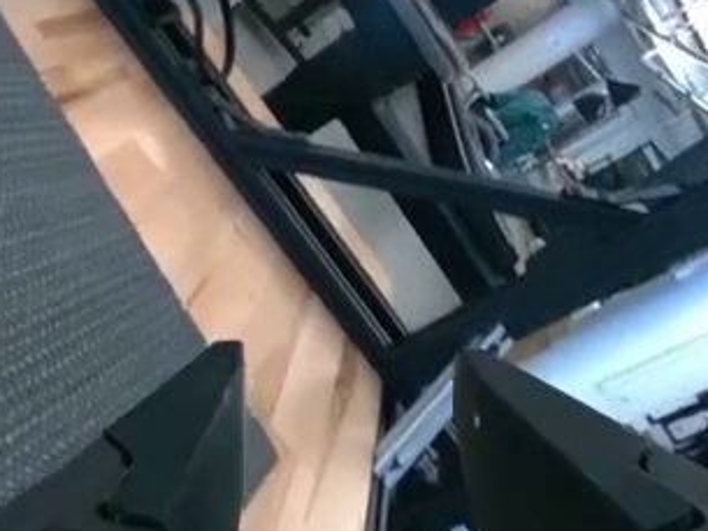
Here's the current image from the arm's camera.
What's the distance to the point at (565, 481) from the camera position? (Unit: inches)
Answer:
3.0 inches
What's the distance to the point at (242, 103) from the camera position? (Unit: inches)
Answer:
23.2 inches
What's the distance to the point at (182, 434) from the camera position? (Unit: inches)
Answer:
3.0 inches
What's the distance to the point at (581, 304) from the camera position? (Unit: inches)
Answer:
22.5 inches
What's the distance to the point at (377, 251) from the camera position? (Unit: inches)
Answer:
29.4 inches
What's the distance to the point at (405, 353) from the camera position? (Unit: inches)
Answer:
23.8 inches
